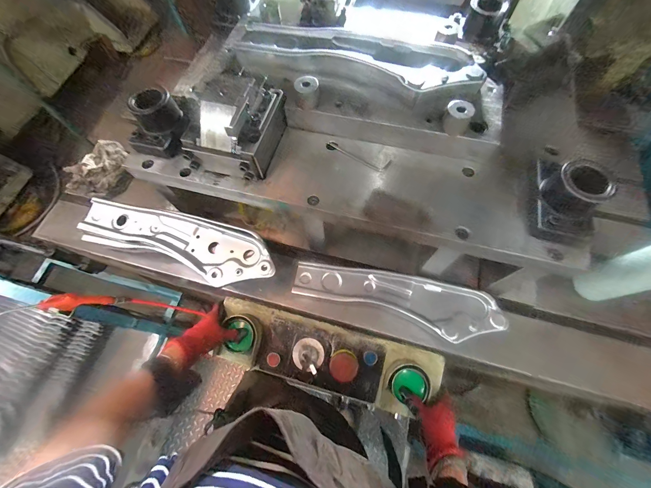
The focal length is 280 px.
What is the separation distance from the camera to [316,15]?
558mm

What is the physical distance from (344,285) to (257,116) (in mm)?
369

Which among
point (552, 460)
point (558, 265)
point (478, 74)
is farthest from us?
point (552, 460)

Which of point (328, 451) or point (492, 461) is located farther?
point (492, 461)

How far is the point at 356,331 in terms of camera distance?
1.989 feet

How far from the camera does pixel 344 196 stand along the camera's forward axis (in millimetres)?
475

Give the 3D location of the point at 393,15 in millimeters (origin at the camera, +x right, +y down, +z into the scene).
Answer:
(138, -466, 565)

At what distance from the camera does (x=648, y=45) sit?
0.682 meters

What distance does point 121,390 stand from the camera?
42.5cm

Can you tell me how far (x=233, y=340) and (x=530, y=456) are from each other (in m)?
1.571

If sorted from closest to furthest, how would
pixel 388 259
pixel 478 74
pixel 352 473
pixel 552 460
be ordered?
pixel 352 473 → pixel 478 74 → pixel 388 259 → pixel 552 460

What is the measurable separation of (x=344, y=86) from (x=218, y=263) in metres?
0.405

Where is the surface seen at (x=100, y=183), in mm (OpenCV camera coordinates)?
(-599, -162, 738)

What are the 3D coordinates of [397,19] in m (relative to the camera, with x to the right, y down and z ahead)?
(0.147, -0.457, 0.564)

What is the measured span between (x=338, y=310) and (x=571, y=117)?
0.560 metres

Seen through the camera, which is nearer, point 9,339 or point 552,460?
point 9,339

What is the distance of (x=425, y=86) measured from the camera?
0.463 meters

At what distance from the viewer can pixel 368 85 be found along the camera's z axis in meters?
0.468

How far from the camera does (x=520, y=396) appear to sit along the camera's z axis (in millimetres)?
1434

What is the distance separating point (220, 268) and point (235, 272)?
0.032 metres

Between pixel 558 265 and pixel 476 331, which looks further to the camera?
pixel 476 331

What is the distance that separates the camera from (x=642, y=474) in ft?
3.382

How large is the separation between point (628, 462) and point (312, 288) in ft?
5.038
